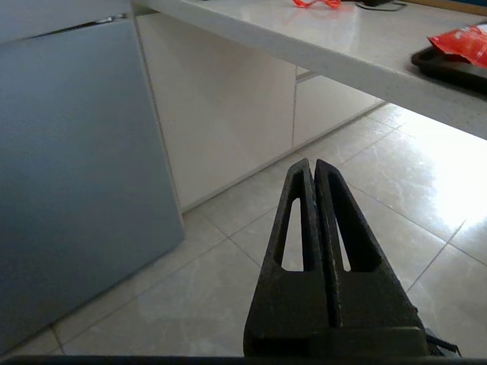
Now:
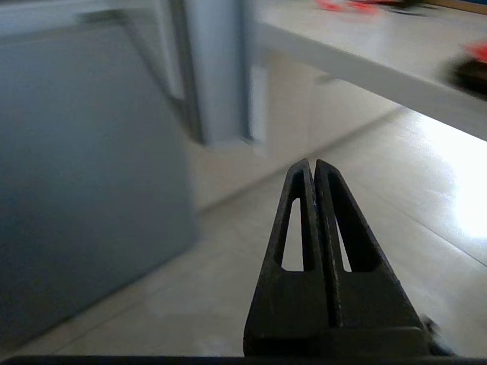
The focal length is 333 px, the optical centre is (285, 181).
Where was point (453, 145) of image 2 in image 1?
[430, 138]
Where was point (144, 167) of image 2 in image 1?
[124, 168]
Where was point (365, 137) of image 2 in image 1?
[345, 133]
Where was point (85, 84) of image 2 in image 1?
[61, 86]
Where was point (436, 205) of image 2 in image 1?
[416, 197]
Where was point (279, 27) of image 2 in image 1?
[254, 24]
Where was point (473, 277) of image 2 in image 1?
[453, 264]
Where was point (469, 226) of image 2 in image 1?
[448, 215]
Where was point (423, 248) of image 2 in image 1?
[405, 238]
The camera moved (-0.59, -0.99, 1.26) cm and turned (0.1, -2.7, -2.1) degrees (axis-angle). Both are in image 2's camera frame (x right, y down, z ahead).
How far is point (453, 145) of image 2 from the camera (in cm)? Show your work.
In image 1: (430, 138)
Lens distortion: small
Without the rotation = (430, 138) rotated by (-0.1, 2.7, 2.1) degrees = (451, 143)
Shift in x = 451 − 453 = -2 px, too small to triangulate
Depth by eye ≈ 174.7 cm
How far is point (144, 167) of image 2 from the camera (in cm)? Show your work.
In image 1: (124, 168)
Lens distortion: small
Without the rotation = (124, 168) rotated by (-0.1, 2.7, 2.1) degrees = (144, 163)
Shift in y = 163 − 167 = -4 px, too small to triangulate
Depth by eye ≈ 86.8 cm
